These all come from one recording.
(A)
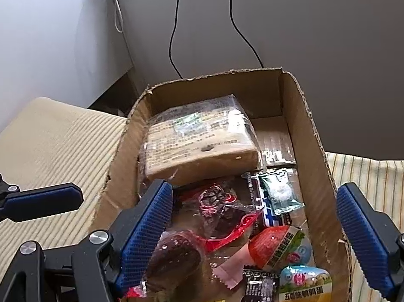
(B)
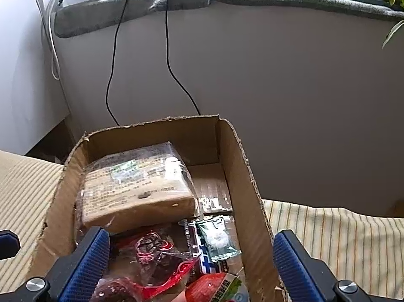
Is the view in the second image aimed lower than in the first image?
no
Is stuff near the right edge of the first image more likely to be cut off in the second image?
no
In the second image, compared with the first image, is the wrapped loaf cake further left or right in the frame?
left
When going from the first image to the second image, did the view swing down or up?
up
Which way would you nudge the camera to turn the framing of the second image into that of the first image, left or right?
left
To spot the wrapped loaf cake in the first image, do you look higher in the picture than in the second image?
yes
